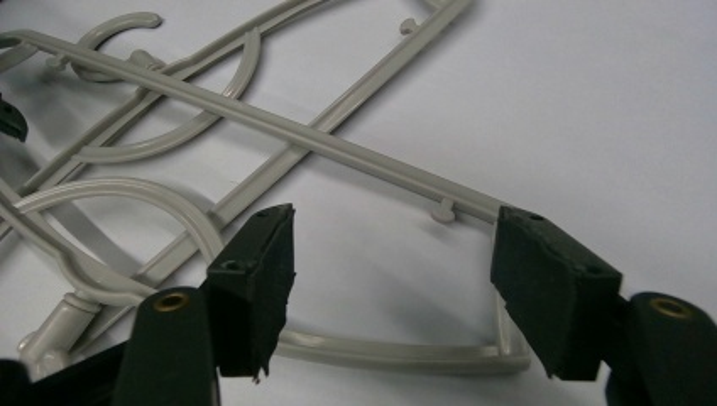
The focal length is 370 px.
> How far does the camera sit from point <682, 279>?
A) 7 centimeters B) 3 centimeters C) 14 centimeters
C) 14 centimeters
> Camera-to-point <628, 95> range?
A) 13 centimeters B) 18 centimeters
B) 18 centimeters
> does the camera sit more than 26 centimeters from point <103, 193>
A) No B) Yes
A) No
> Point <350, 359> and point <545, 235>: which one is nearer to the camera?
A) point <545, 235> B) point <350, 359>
A) point <545, 235>
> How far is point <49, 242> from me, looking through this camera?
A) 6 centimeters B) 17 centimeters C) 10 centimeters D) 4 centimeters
B) 17 centimeters
